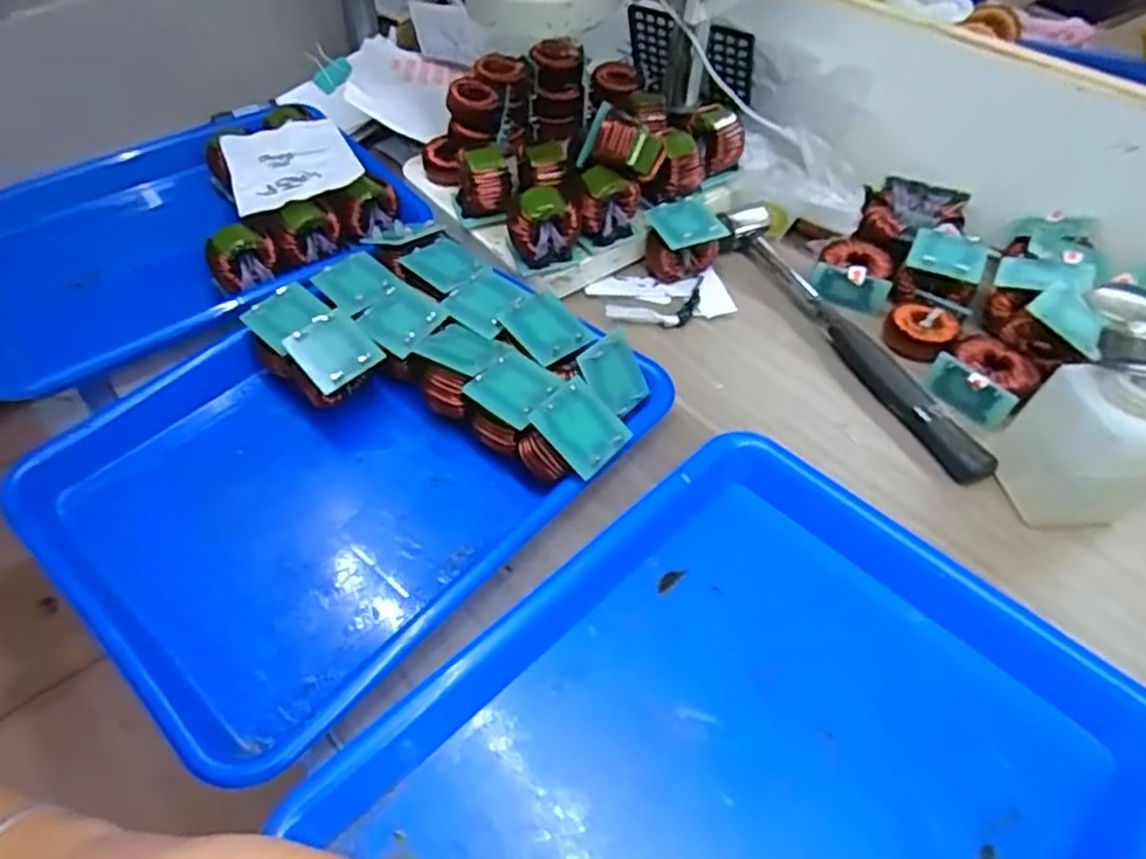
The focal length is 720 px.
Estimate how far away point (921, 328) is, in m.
0.478
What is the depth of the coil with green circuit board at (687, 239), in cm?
53.0
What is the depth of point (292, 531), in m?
0.392
